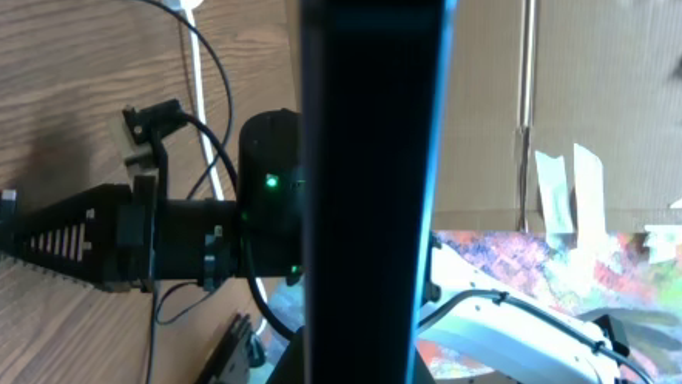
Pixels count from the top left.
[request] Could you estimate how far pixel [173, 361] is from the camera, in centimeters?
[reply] 54.6 centimeters
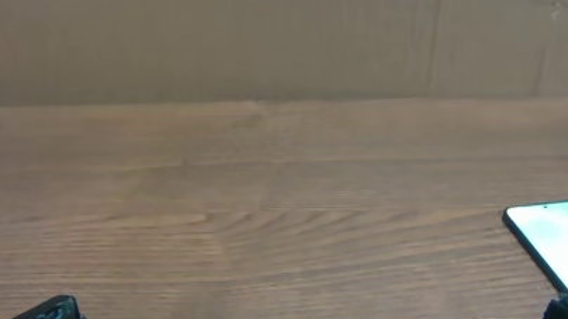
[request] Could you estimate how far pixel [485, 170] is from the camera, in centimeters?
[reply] 44.3 centimeters
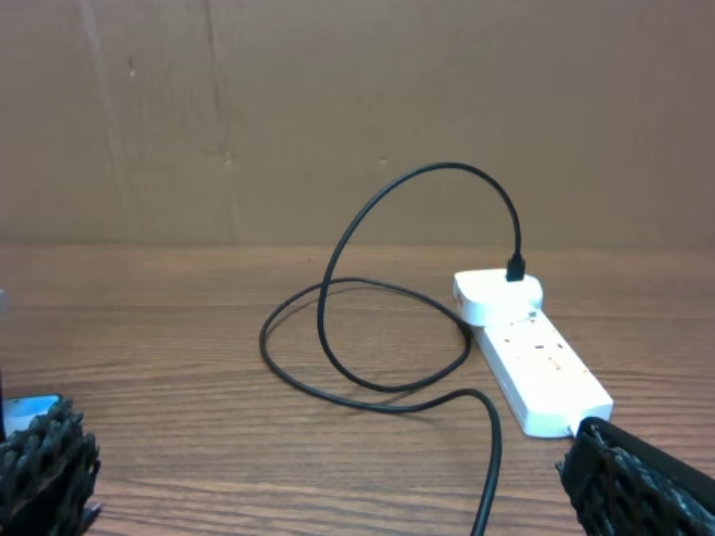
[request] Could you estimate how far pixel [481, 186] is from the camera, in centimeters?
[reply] 58.9 centimeters
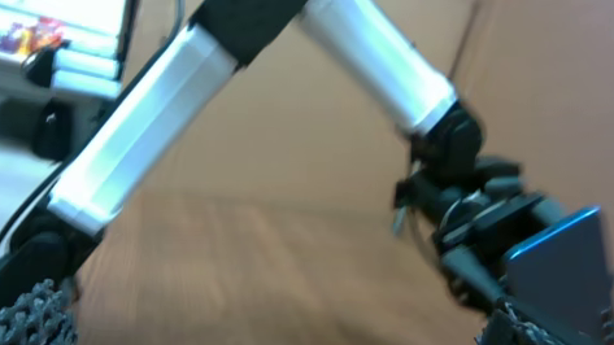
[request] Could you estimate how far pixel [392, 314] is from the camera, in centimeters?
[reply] 71.7 centimeters
